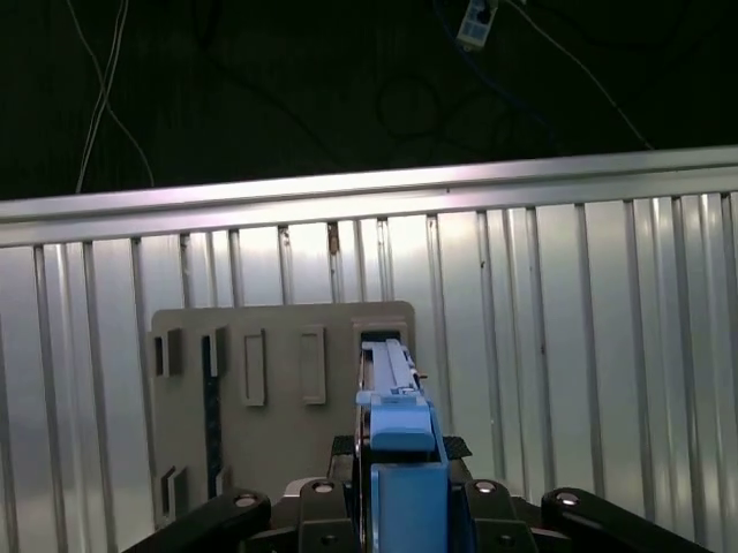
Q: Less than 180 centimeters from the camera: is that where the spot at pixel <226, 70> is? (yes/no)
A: yes
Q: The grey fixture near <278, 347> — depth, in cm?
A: 35.9 centimeters
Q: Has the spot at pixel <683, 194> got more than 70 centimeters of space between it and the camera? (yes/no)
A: no
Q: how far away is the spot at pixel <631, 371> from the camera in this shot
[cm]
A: 36.7 centimeters
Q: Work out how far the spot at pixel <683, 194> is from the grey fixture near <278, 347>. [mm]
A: 348 millimeters
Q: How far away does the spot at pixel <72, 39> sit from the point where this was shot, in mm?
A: 1206 millimeters
